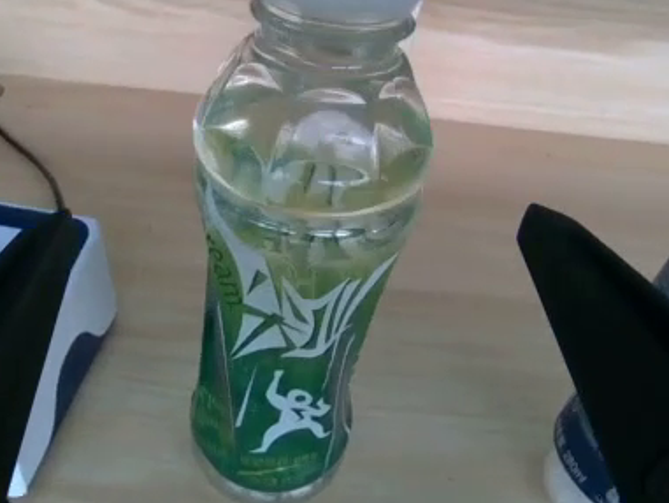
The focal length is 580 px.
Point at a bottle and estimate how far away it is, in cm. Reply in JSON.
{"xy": [315, 136], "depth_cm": 13.5}
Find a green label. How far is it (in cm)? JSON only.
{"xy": [290, 299], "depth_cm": 16.3}
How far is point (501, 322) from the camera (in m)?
0.346
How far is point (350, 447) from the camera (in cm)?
27.9
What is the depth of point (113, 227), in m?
0.387
